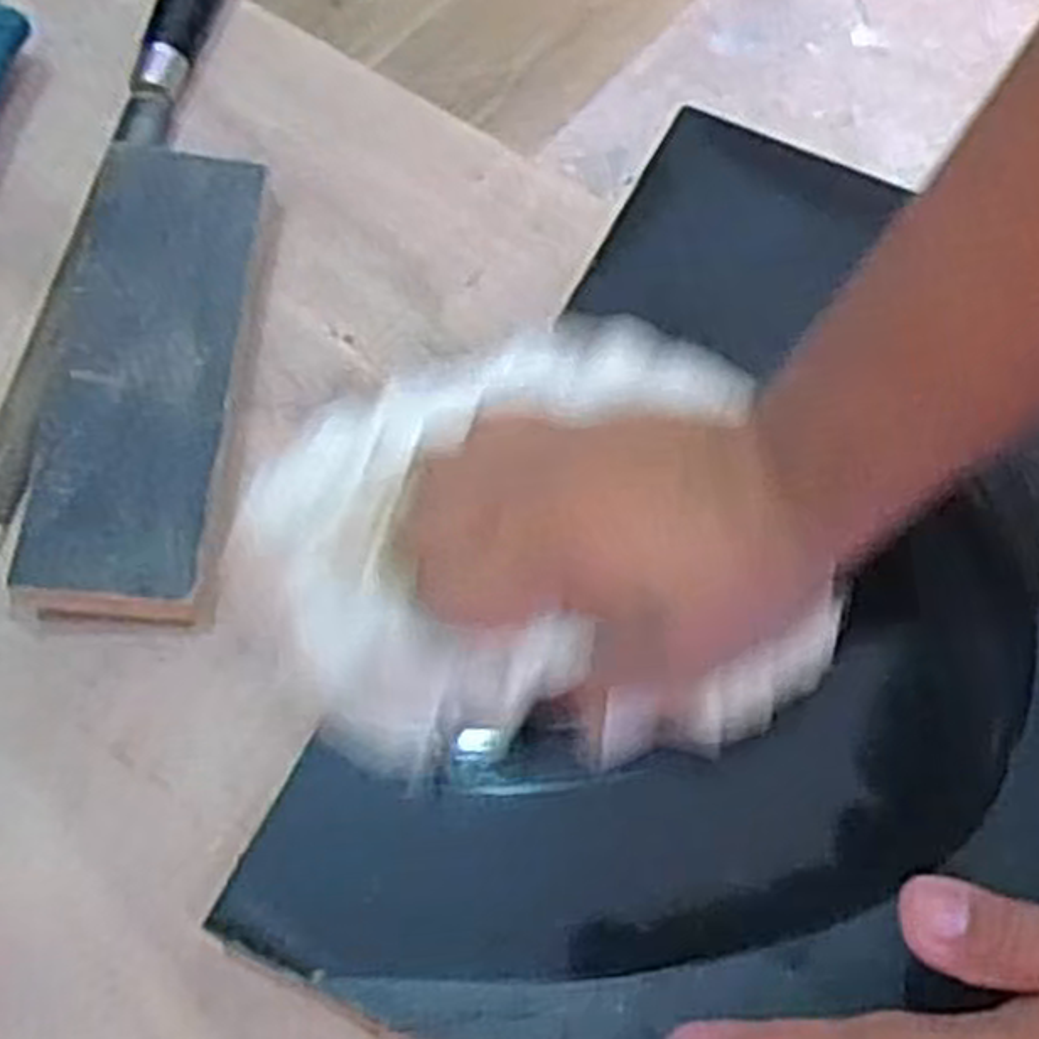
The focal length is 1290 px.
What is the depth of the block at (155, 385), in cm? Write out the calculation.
Edge pixels: (197, 156), (104, 617)
Actual size ≈ 16.6 cm
Apparent size = sqrt((197 - 104)^2 + (617 - 156)^2) = 470 px
Depth = focal length * actual size / apparent size = 1290 * 16.6 / 470 = 45.6 cm
